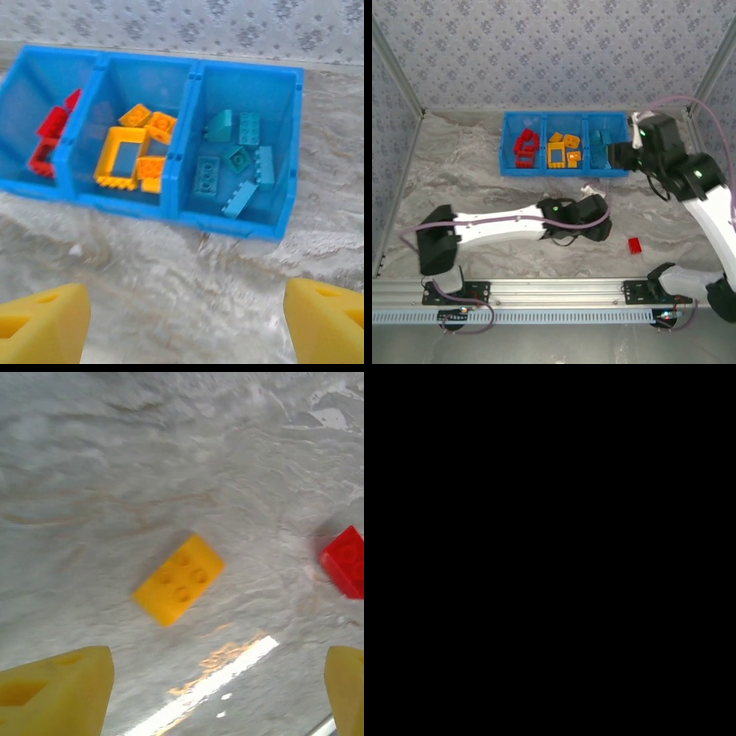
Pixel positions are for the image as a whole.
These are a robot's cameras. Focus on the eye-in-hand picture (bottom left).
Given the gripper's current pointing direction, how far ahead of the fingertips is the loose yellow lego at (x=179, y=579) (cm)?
It's 10.3 centimetres.

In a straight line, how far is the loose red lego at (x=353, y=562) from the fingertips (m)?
About 0.171 metres straight-line.

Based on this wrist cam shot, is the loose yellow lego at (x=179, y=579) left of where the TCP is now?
yep

